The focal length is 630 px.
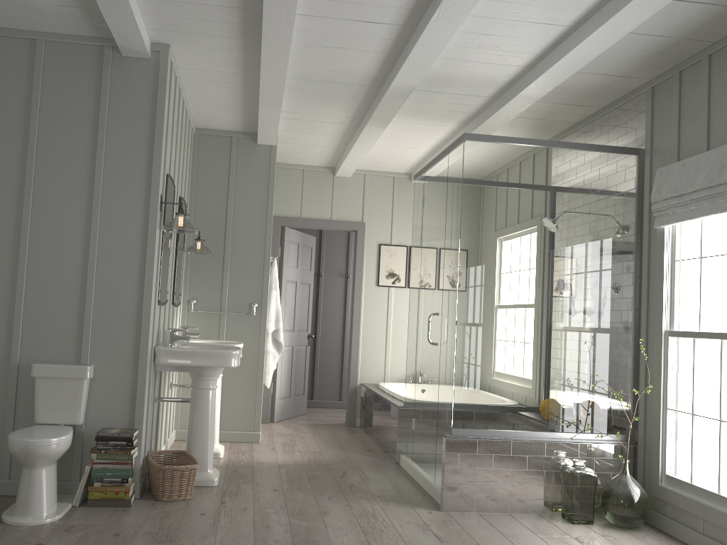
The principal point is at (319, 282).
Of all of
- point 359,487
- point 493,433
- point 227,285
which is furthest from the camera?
point 227,285

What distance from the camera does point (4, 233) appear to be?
147 inches

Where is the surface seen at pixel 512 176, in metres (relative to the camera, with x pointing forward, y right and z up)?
(4.02, 1.24, 0.68)

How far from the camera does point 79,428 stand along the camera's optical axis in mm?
3726

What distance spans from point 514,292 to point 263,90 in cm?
217

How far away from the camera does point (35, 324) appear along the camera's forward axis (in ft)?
12.3

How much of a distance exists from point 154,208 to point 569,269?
2648mm

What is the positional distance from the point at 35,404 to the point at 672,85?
167 inches

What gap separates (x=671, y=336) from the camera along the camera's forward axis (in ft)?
12.2

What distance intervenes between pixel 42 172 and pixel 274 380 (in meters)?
3.57

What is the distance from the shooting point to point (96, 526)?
3231 mm

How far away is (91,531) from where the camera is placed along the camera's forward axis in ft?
10.4

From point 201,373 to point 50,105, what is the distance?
6.27 ft

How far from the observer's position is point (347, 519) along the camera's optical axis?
3.58 m

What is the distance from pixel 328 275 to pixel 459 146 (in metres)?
4.17

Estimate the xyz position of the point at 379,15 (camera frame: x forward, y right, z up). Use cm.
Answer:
(338, 32, 144)

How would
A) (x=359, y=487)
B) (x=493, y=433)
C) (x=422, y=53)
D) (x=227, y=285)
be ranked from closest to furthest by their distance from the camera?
(x=422, y=53) → (x=493, y=433) → (x=359, y=487) → (x=227, y=285)

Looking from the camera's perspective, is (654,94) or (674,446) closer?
(674,446)

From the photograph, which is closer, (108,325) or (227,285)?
(108,325)

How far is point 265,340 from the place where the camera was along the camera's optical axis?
18.5 ft

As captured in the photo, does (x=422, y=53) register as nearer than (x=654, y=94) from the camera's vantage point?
Yes

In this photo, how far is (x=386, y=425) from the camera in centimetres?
545

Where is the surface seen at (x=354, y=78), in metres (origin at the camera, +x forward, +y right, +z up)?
(4.29, 0.24, 1.39)
